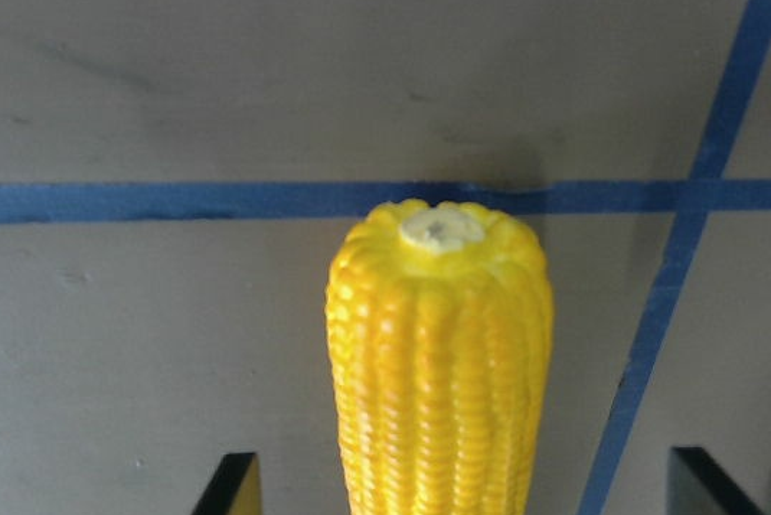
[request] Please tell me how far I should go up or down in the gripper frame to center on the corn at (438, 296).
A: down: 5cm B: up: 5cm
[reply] B
